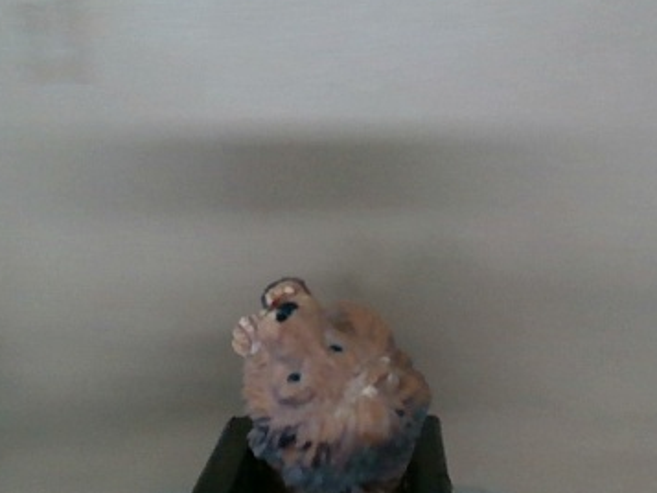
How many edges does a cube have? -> 12 edges
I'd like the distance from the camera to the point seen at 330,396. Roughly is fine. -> 13 cm.
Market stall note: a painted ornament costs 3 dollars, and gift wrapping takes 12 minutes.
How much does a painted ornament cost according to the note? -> 3 dollars
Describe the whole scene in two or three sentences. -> A small painted animal figurine, tan with a dark bluish-grey part, sits at the bottom of the view between two black gripper fingers. Behind it is a plain, pale grey surface with soft, blurry shadows.
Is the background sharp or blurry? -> Blurry
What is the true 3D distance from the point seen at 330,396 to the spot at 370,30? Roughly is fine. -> 16 cm.
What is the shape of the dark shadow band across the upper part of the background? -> A long horizontal strip
